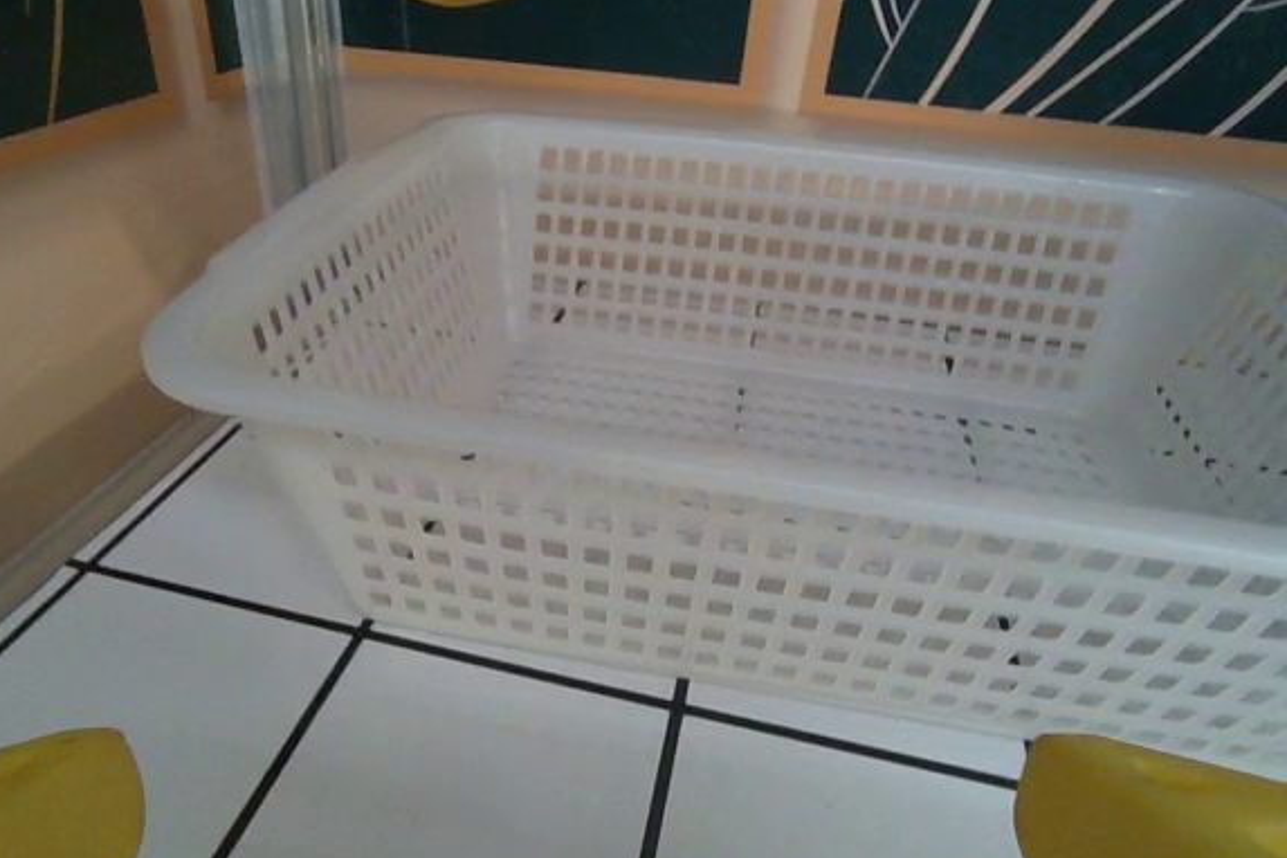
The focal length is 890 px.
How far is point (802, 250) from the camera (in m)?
0.41
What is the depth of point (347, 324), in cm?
29.4
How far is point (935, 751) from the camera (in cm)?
24.7
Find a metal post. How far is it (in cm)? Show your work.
Location: (286, 25)
Opposite edges: (242, 61), (340, 44)
Size in the image = sqrt((340 - 242)**2 + (61 - 44)**2) = 99 px
Actual size ~ 5.3 cm
Distance from the camera = focal length * actual size / size in the image = 890 * 5.3 / 99 = 47.6 cm
